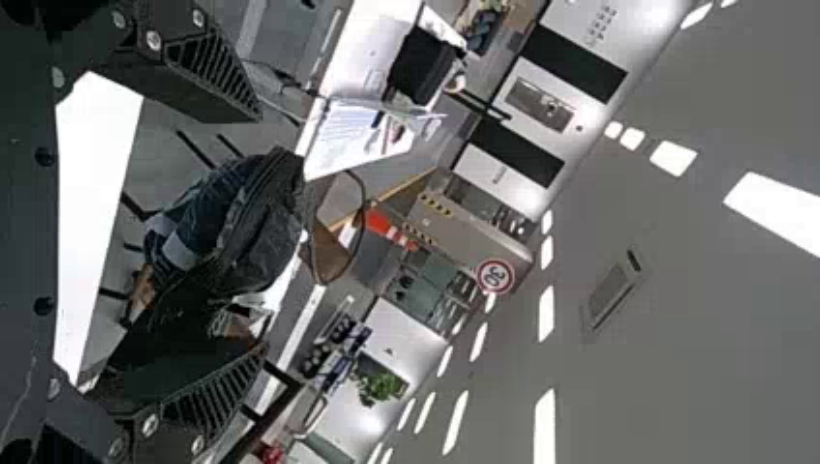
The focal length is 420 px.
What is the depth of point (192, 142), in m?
1.780
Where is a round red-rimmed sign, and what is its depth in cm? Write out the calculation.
Location: (496, 273)
Edges: (478, 276), (513, 276)
Span in pixels = 513 − 478 = 35 px
Physical span ≈ 41.1 cm
Depth = focal length × physical span ÷ span in pixels = 420 × 41.1 ÷ 35 = 493.2 cm
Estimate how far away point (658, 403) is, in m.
2.533
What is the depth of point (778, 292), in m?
2.178
